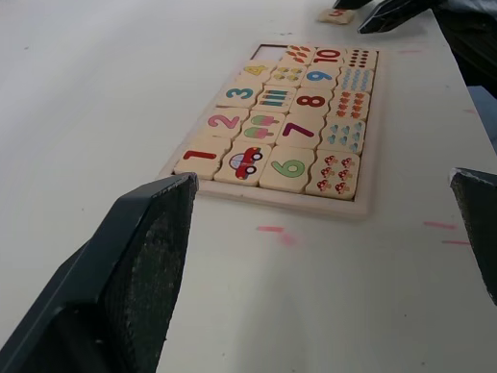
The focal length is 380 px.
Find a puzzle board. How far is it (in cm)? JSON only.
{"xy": [285, 136], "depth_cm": 25.3}
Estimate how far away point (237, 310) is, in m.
0.166
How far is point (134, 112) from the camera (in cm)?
28.9
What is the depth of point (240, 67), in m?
0.333
